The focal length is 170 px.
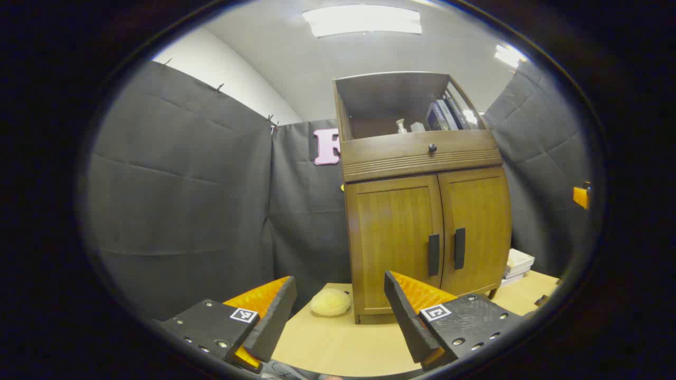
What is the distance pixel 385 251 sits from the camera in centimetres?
37.6

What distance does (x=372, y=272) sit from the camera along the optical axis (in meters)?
0.373

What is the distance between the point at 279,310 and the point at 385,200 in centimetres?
35.4

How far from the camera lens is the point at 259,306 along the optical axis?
6.9cm

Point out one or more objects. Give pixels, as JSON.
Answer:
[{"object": "brown wooden double-door shoe cabinet", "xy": [423, 211]}, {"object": "pale wooden tabletop", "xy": [343, 349]}]

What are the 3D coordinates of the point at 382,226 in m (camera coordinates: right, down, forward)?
(0.107, 0.090, 0.385)

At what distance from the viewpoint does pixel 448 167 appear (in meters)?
0.353

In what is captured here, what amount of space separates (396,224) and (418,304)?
0.330 m

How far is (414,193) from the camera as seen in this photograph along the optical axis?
37.8 centimetres

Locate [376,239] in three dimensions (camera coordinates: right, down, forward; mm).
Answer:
(94, 128, 384)

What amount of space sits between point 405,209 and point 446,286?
285 millimetres

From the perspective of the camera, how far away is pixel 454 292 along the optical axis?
0.306 m

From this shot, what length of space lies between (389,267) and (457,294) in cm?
25.4

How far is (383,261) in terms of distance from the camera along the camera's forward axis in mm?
374

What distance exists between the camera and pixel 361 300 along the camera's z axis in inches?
14.31
